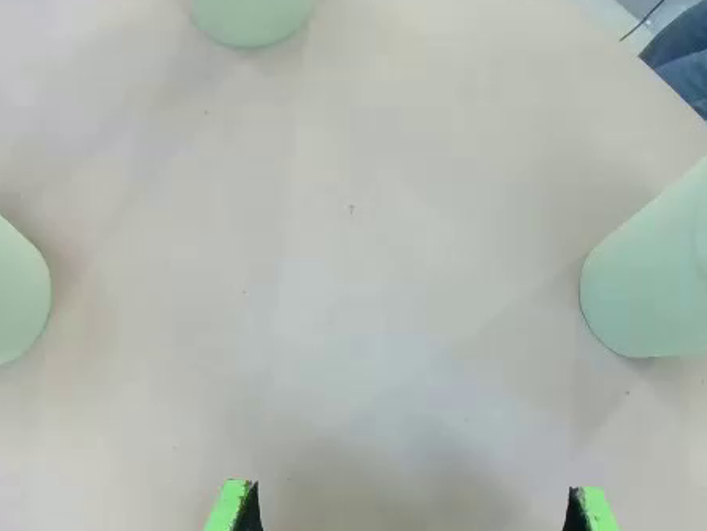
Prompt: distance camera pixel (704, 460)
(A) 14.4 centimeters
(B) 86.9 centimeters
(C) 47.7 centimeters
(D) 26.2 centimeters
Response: (D)

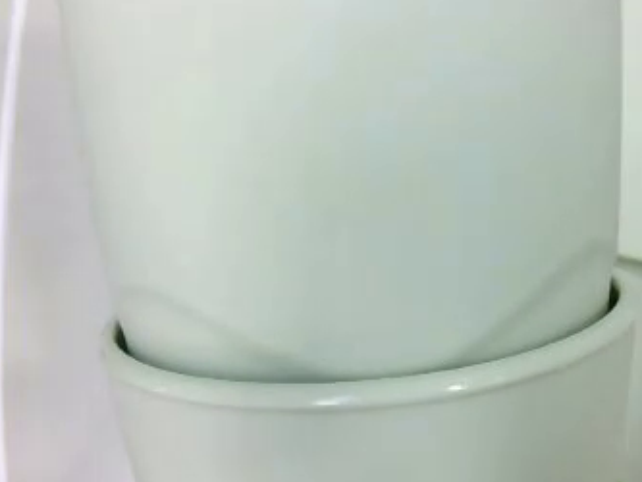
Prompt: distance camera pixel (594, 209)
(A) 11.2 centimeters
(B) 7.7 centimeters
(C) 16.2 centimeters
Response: (B)

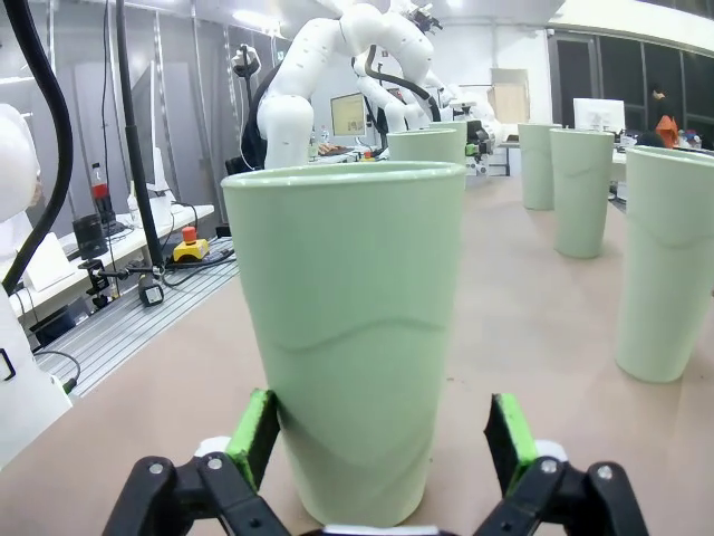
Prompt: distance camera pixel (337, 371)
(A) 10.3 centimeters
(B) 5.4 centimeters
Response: (A)

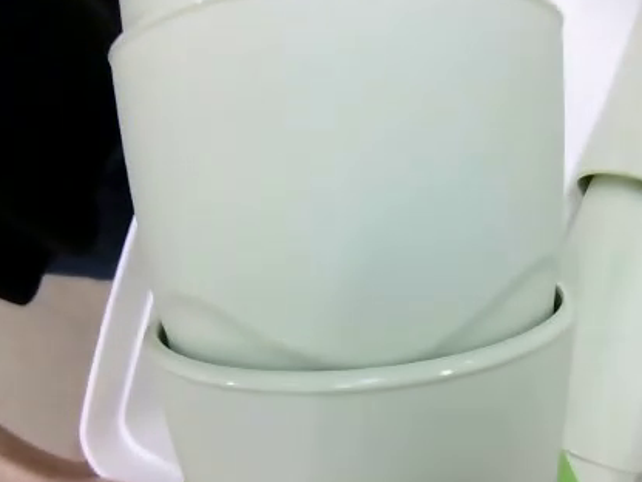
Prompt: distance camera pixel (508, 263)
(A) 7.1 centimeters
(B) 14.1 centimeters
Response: (A)

